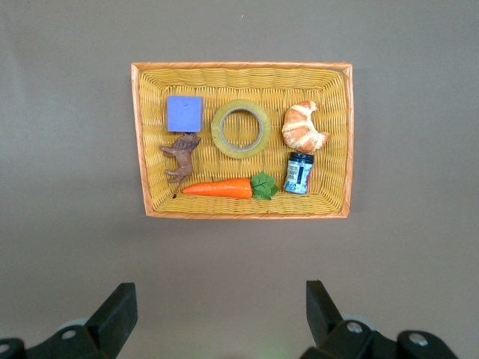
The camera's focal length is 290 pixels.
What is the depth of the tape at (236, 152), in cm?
56.0
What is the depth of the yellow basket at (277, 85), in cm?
53.5
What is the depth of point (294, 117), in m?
0.55
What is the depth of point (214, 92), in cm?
57.0
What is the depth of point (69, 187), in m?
0.61
